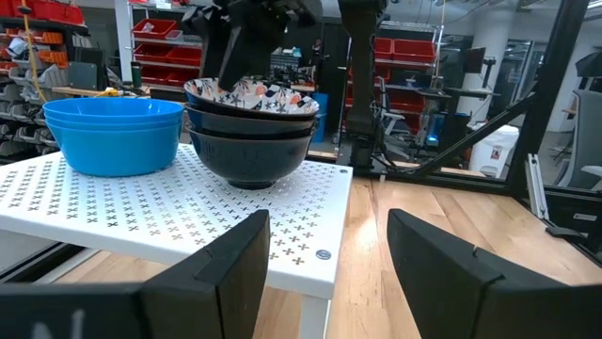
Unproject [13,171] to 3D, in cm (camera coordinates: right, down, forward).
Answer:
(-25.9, -0.1, 26.9)

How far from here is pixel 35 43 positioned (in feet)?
7.902

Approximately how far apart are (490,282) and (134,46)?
4.937 m

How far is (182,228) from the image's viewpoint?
0.207 metres

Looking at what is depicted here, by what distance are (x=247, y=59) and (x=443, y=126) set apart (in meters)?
4.419

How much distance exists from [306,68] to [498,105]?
278.6cm

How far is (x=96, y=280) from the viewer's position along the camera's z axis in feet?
1.151

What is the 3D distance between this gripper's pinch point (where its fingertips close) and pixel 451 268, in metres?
0.047

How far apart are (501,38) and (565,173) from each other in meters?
3.482

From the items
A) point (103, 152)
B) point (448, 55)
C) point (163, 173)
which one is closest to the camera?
point (103, 152)

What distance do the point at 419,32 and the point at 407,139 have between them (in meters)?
1.771

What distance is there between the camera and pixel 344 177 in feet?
1.091

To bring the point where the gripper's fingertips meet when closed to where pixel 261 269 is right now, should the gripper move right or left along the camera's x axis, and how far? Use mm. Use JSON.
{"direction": "left", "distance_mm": 23}

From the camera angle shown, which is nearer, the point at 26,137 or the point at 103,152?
the point at 103,152

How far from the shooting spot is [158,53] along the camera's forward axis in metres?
4.139

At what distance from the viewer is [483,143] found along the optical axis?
3772mm

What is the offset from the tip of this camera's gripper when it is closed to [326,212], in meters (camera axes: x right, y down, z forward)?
(0.009, 0.013, 0.139)

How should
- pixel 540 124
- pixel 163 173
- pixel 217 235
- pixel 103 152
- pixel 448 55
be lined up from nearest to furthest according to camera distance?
pixel 217 235
pixel 103 152
pixel 163 173
pixel 540 124
pixel 448 55

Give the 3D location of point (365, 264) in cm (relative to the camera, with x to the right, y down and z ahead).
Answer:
(8.5, 12.6, 41.8)

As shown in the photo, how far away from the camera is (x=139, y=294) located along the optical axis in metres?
0.035

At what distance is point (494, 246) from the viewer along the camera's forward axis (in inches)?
19.49

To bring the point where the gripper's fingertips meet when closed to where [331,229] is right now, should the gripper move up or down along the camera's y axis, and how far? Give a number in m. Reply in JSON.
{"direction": "down", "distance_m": 0.022}

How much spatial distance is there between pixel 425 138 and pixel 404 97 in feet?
2.353

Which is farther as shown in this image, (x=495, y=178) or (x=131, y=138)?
(x=495, y=178)

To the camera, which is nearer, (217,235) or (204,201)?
(217,235)

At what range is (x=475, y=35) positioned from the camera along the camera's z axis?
14.160 feet

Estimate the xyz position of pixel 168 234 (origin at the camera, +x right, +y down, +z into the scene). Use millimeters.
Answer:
(-89, 40, 200)
